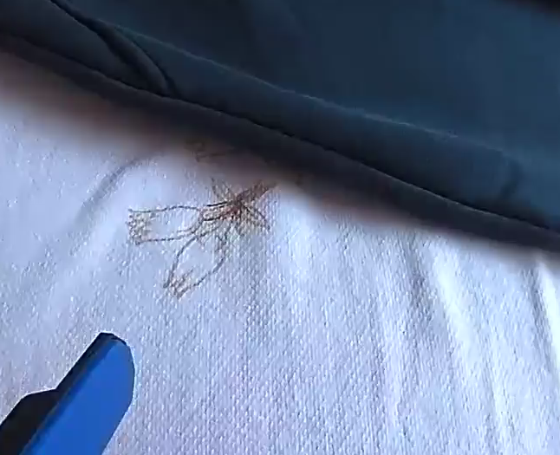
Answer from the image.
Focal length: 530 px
Question: Is the separation between point (335, 243) and the camera under 0.1 m?
Answer: No.

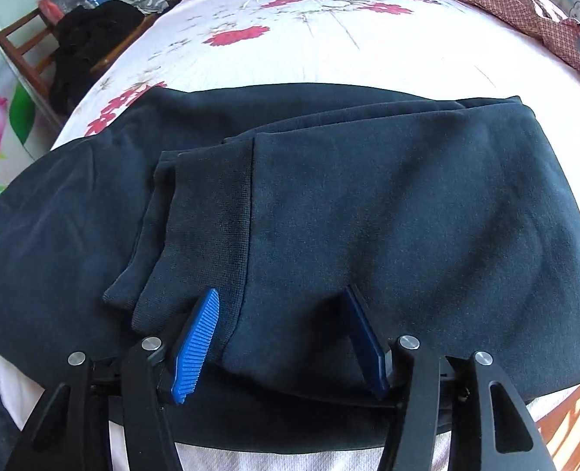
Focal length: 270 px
Question: Is the separation between point (294, 195) and the camera under 0.3 m?
Answer: Yes.

